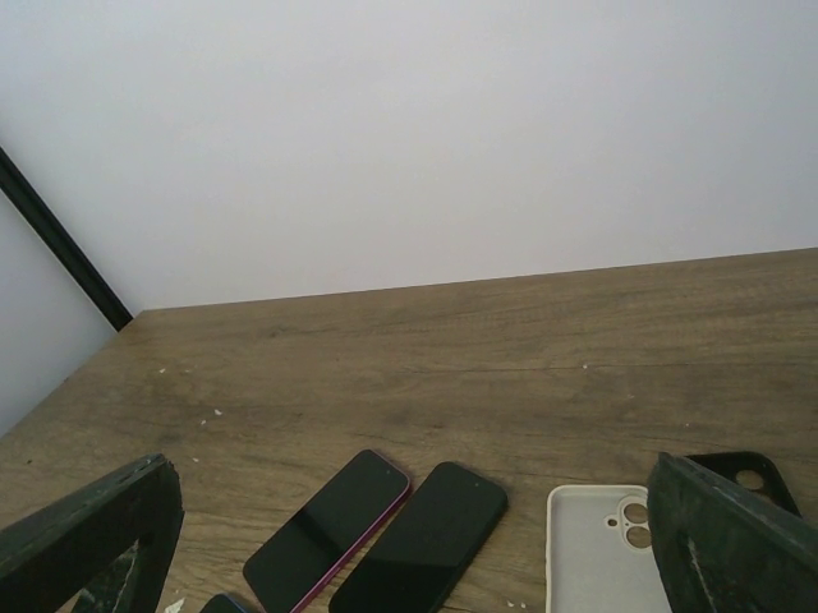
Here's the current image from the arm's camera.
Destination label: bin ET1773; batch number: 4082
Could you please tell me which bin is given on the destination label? The destination label gives bin ET1773.
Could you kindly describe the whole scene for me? A brown, wood-grained tabletop stands against a plain pale wall, with a dark strip running diagonally at the left. Phones with dark screens lie near the front, with a white case and a black case to their right. Two dark gripper fingers reach in from the lower corners, and a few small pale specks are scattered on the table.
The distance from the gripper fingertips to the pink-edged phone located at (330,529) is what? roughly 35.2 centimetres
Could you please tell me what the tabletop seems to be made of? Wood, or a wood-look material
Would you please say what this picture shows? The picture shows dark-screened phones and phone cases lying on a brown tabletop, with a gripper's dark fingers at the lower edges.
